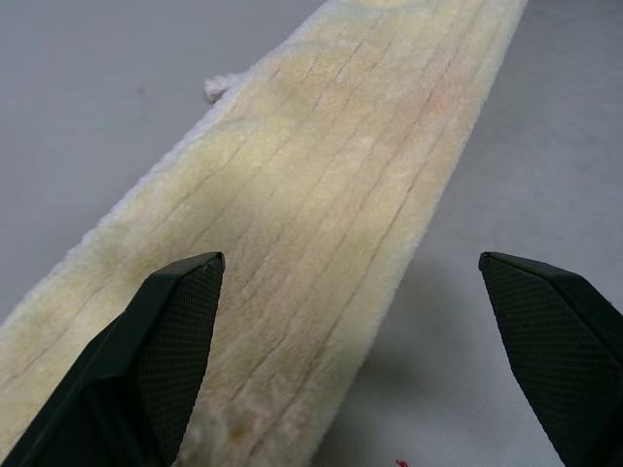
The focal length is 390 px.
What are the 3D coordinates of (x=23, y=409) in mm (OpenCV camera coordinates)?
(-77, 47, 101)

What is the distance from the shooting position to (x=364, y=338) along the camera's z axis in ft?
0.365

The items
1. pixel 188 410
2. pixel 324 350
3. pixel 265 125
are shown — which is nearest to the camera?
pixel 188 410

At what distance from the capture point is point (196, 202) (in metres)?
0.131

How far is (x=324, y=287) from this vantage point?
0.116 meters

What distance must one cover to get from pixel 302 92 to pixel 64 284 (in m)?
0.112

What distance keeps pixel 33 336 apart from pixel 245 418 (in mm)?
68

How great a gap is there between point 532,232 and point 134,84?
202 mm

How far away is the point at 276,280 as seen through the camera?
0.117m

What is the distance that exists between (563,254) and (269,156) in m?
0.113

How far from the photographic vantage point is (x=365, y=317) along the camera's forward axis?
114mm

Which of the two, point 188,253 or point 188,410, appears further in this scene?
point 188,253

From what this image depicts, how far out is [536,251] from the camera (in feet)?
0.457

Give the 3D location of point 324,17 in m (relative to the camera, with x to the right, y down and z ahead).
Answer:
(0.006, -0.108, 0.191)

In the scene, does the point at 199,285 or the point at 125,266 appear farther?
the point at 125,266

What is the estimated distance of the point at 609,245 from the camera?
14.0cm

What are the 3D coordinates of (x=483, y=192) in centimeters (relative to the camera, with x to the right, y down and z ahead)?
(6.7, -1.6, 15.1)

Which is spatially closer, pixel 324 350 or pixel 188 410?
pixel 188 410

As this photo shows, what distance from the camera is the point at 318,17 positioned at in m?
0.192

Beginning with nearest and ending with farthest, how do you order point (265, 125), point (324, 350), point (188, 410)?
1. point (188, 410)
2. point (324, 350)
3. point (265, 125)

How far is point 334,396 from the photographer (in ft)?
0.341

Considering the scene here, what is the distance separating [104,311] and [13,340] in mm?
27

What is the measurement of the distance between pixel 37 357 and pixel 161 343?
0.223 feet
